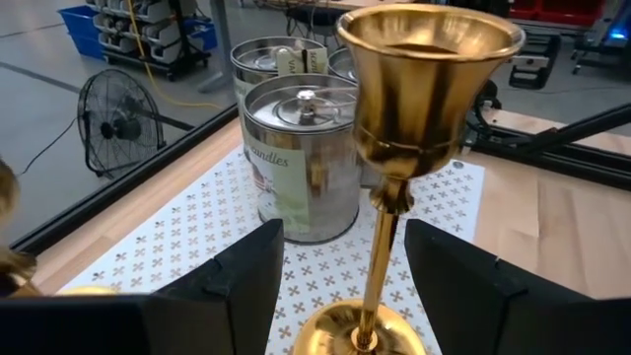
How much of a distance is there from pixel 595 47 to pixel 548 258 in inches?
147.41

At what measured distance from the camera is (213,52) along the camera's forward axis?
3.304 meters

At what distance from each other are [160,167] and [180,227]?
309 mm

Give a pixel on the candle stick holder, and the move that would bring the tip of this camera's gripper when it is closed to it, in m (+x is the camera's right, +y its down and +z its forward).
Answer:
[429, 89], offset (0.012, -0.037, -0.046)

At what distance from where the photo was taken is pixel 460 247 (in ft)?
0.266

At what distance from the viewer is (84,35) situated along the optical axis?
302.8cm

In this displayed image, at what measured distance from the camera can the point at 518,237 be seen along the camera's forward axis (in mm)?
402

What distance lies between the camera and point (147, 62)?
280.9 centimetres

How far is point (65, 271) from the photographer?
0.353 metres

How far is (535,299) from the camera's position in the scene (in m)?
0.056

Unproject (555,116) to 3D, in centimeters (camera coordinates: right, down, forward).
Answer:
(170.9, -46.1, 227.4)

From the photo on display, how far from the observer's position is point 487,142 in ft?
1.739

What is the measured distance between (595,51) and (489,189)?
146.14 inches

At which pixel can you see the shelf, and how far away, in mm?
(153, 32), 2611 mm

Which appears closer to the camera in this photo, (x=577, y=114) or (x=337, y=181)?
(x=337, y=181)

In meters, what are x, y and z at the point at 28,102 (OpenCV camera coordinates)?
(-2.247, -0.610, 2.448)

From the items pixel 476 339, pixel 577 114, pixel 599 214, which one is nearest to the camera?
pixel 476 339

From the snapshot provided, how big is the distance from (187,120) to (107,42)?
136.1 cm

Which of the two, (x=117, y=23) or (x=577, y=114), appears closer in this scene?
(x=577, y=114)
